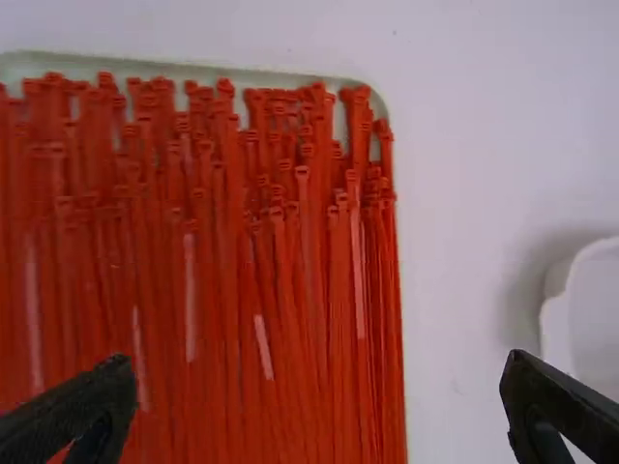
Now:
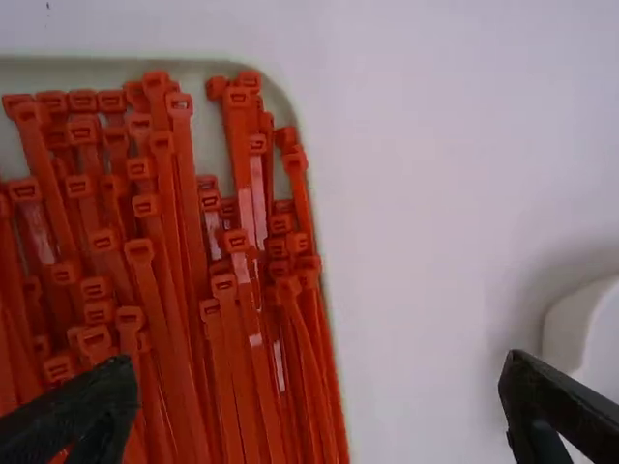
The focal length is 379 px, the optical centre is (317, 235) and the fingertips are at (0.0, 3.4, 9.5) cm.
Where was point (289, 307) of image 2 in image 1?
[376, 218]
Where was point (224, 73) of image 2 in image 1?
[350, 86]
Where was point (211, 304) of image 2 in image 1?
[334, 208]
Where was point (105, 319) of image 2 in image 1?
[281, 205]
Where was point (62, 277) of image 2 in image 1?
[262, 181]
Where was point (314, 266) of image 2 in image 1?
[392, 197]
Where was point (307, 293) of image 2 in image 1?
[387, 210]
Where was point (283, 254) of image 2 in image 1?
[375, 189]
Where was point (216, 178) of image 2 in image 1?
[340, 142]
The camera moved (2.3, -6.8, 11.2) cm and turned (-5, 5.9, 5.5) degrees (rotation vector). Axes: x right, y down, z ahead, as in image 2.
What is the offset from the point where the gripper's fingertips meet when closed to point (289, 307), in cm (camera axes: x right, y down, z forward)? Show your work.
Match in image 1: (376, 218)
Lens distortion: small
Corrected for the turn = (376, 218) rotated by (5, -5.9, -5.5) degrees = (333, 181)
Shift in y = 181 − 307 = -126 px
Pixels from centre = 181 − 235 = -54 px
Depth = (focal length × move down − pixels from centre × move ahead) ÷ shift = (379 × (-6.8) − (-54) × 11.2) ÷ (-126) = (-2577.2 − (-604.8)) ÷ (-126) = -1972.4 ÷ (-126) = 15.7 cm
Right of the camera = (x − centre x) × depth ÷ focal length = (289 − 317) × 15.7 ÷ 379 = -1.2 cm
Down from the camera = (y − centre y) × depth ÷ focal length = (307 − 235) × 15.7 ÷ 379 = 3.0 cm
From the fingertips = (right, down, depth) − fingertips = (-1.2, 3.0, 15.7) − (0.0, 3.4, 9.5) = (-1.2, -0.4, 6.2) cm
Between the fingers? no
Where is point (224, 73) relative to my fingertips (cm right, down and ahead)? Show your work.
Match in image 1: (350, 86)
Lens distortion: small
Corrected for the turn = (350, 86) rotated by (5, -5.9, -5.5) degrees = (295, 46)
Shift in x = 295 − 224 = 71 px
Pixels from centre = 295 − 317 = -22 px
Depth = (focal length × move right − pixels from centre × move ahead) ÷ shift = (379 × 2.3 − (-22) × 11.2) ÷ 71 = (871.7 − (-246.4)) ÷ 71 = 1118.1 ÷ 71 = 15.7 cm
Right of the camera = (x − centre x) × depth ÷ focal length = (224 − 317) × 15.7 ÷ 379 = -3.9 cm
Down from the camera = (y − centre y) × depth ÷ focal length = (73 − 235) × 15.7 ÷ 379 = -6.7 cm
From the fingertips = (right, down, depth) − fingertips = (-3.9, -6.7, 15.7) − (0.0, 3.4, 9.5) = (-3.9, -10.1, 6.2) cm
Between the fingers? no
